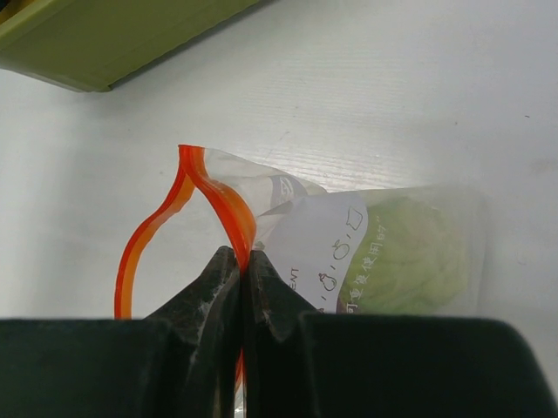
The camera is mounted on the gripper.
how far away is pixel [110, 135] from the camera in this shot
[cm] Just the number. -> 44.2
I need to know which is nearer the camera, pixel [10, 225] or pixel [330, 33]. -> pixel [330, 33]
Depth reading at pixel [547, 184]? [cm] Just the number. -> 31.9
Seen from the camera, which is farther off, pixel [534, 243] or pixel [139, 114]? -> pixel [139, 114]
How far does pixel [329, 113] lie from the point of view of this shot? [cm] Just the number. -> 36.9
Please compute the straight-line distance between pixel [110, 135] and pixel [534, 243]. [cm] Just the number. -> 44.5
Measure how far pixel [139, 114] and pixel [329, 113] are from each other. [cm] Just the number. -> 22.2
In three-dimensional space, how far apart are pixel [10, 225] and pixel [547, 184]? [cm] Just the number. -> 60.8
